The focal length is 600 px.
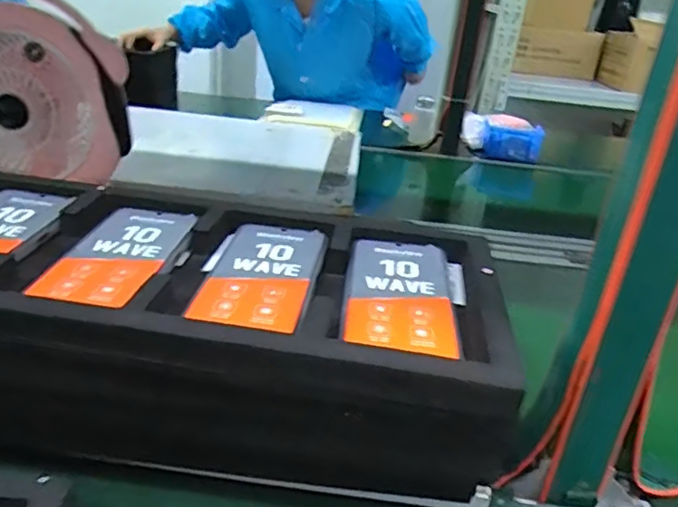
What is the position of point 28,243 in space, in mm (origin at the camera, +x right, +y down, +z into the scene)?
(-251, -8, 483)

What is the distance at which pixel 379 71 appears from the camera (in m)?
1.689

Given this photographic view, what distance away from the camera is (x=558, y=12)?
206.1cm

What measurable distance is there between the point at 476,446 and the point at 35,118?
0.653 m

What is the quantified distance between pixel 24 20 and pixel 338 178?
20.80 inches

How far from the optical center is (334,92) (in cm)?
162.3

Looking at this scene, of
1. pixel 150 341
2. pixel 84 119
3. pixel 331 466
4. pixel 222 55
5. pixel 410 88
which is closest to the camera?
pixel 150 341

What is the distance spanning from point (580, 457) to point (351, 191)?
2.158 ft

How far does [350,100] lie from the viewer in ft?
5.439

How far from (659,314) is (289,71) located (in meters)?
1.345

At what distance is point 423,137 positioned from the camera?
4.426 ft

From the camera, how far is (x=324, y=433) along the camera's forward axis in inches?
15.22

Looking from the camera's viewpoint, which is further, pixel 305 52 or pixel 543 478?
pixel 305 52

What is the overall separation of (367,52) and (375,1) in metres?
0.129

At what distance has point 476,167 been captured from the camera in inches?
51.34

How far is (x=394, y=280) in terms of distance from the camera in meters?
0.465

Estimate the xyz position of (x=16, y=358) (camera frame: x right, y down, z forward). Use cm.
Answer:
(-21.1, 6.9, 39.2)

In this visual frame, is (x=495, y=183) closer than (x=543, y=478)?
No

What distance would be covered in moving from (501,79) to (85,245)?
1871 mm

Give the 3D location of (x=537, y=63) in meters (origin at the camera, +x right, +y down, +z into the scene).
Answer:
(0.724, -0.691, 2.176)

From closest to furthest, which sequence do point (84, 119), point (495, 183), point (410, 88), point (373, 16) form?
point (84, 119) → point (495, 183) → point (373, 16) → point (410, 88)

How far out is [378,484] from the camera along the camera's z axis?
40.9 cm

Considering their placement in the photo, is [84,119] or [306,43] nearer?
[84,119]
